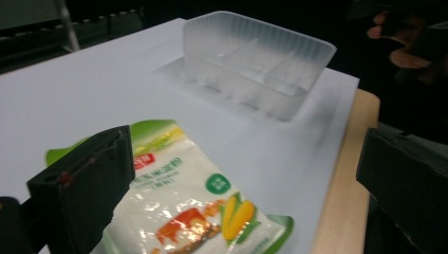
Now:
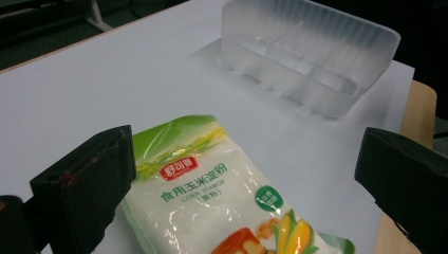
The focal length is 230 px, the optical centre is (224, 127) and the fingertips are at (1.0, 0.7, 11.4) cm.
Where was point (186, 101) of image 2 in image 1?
[149, 108]
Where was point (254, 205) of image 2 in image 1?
[203, 190]
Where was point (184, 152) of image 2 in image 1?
[143, 150]
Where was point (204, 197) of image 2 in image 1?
[157, 185]
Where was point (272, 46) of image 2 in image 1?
[228, 58]
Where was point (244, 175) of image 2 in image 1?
[197, 166]
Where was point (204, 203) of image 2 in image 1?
[156, 189]
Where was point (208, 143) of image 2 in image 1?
[166, 141]
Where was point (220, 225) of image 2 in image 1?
[170, 207]
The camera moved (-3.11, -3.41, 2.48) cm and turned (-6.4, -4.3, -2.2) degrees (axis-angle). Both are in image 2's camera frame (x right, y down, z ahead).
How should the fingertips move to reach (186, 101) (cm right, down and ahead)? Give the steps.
Match in image 1: (149, 108)
Lens distortion: small
Without the rotation = (149, 108) rotated by (6.4, 4.3, 2.2) degrees = (168, 80)
Shift in y = 80 − 101 = -21 px
Pixels from centre = 80 − 127 = -47 px
Depth = (focal length × move down − pixels from centre × move ahead) ÷ shift = (230 × (-3.41) − (-47) × 2.48) ÷ (-21) = (-784.3 − (-116.56)) ÷ (-21) = -667.74 ÷ (-21) = 31.8 cm
Right of the camera = (x − centre x) × depth ÷ focal length = (186 − 224) × 31.8 ÷ 230 = -5.3 cm
Down from the camera = (y − centre y) × depth ÷ focal length = (101 − 127) × 31.8 ÷ 230 = -3.6 cm
From the fingertips = (right, down, depth) − fingertips = (-5.3, -3.6, 31.8) − (1.0, 0.7, 11.4) = (-6.3, -4.3, 20.4) cm
Would the fingertips close on that exact spot? no
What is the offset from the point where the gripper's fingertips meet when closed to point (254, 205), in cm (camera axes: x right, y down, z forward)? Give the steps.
Match in image 1: (203, 190)
Lens distortion: small
Without the rotation = (203, 190) rotated by (6.4, 4.3, 2.2) degrees = (219, 162)
Shift in y = 162 − 205 = -43 px
Pixels from centre = 162 − 127 = 35 px
Depth = (focal length × move down − pixels from centre × move ahead) ÷ shift = (230 × (-3.41) − 35 × 2.48) ÷ (-43) = (-784.3 − 86.8) ÷ (-43) = -871.1 ÷ (-43) = 20.3 cm
Right of the camera = (x − centre x) × depth ÷ focal length = (254 − 224) × 20.3 ÷ 230 = 2.6 cm
Down from the camera = (y − centre y) × depth ÷ focal length = (205 − 127) × 20.3 ÷ 230 = 6.9 cm
From the fingertips = (right, down, depth) − fingertips = (2.6, 6.9, 20.3) − (1.0, 0.7, 11.4) = (1.6, 6.2, 8.9) cm
Would the fingertips close on that exact spot? no
